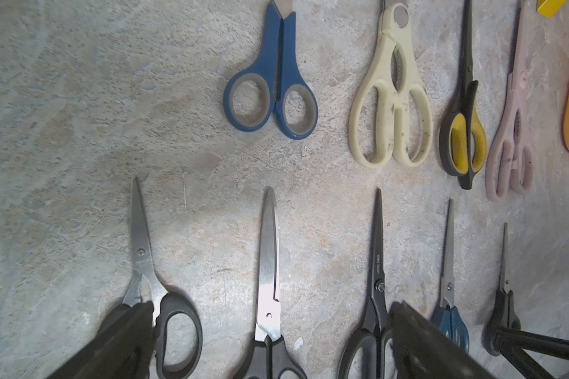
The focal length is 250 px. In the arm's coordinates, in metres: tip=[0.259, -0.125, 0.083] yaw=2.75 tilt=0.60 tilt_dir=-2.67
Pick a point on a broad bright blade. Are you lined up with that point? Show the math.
Broad bright blade: pixel (269, 304)
Spot straight below the gripper: (227, 249)
Offset right in the image ≈ 0.028 m
Offset up in the image ≈ -0.039 m
Image right, in the arm's axes = (cos(yaw), sin(yaw)) = (cos(2.75), sin(2.75)) = (-0.924, 0.382)
Image up, in the arm's axes = (-sin(yaw), cos(yaw)) = (-0.382, -0.924)
Move = offset right × image right + offset up × image up = 0.028 × (-0.924, 0.382) + (-0.039) × (-0.382, -0.924) = (-0.011, 0.047) m
Target = tip + move = (0.259, -0.125) + (-0.011, 0.047) = (0.248, -0.078) m
Length of the move = √((-0.011)² + 0.047²) = 0.048 m
Lined up (within 0.02 m)? 0.048 ≥ 0.02, so no
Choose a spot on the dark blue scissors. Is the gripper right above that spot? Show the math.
Dark blue scissors: pixel (274, 62)
Spot straight below the gripper: (227, 249)
Offset right in the image ≈ 0.027 m
Offset up in the image ≈ 0.112 m
Image right, in the arm's axes = (cos(yaw), sin(yaw)) = (cos(2.75), sin(2.75)) = (-0.924, 0.382)
Image up, in the arm's axes = (-sin(yaw), cos(yaw)) = (-0.382, -0.924)
Move = offset right × image right + offset up × image up = 0.027 × (-0.924, 0.382) + 0.112 × (-0.382, -0.924) = (-0.068, -0.093) m
Target = tip + move = (0.259, -0.125) + (-0.068, -0.093) = (0.191, -0.218) m
Length of the move = √((-0.068)² + (-0.093)²) = 0.115 m
Lined up (within 0.02 m)? 0.115 ≥ 0.02, so no
